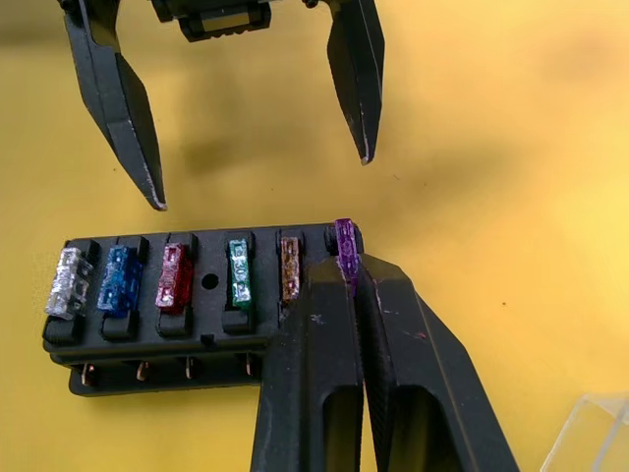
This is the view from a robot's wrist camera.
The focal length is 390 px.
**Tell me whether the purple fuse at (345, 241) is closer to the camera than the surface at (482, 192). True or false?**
True.

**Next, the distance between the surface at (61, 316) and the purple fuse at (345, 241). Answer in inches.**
3.1 inches.

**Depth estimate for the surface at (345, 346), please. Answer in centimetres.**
6.2 centimetres.

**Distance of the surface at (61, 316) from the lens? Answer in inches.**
4.0 inches.

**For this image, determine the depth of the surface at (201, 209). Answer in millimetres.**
154 millimetres.

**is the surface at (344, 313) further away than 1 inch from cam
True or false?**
True.

